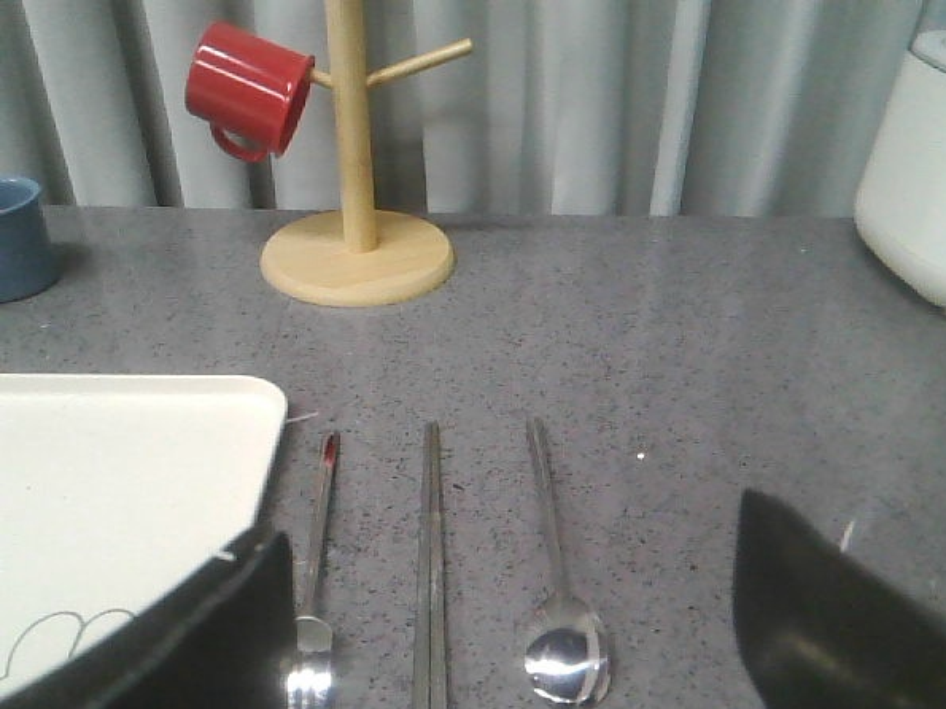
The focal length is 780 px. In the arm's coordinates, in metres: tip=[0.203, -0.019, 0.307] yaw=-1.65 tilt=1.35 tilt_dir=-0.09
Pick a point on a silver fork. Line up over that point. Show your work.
Silver fork: at (309, 679)
Going straight down, the gripper lands: below the picture
Gap right in the picture ≈ -0.087 m
Gap up in the picture ≈ 0.118 m
Picture right, in the arm's axes = (cos(yaw), sin(yaw)) = (cos(-1.65), sin(-1.65)) = (-0.079, -0.997)
Picture up, in the arm's axes = (-sin(yaw), cos(yaw)) = (0.997, -0.079)
Move = gap right × picture right + gap up × picture up = -0.087 × (-0.079, -0.997) + 0.118 × (0.997, -0.079) = (0.125, 0.077) m
New position = tip + move = (0.203, -0.019) + (0.125, 0.077) = (0.328, 0.058) m
Length of the move = √(0.125² + 0.077²) = 0.147 m
Lined up to begin with (within 0.02 m)? 0.147 ≥ 0.02, so no
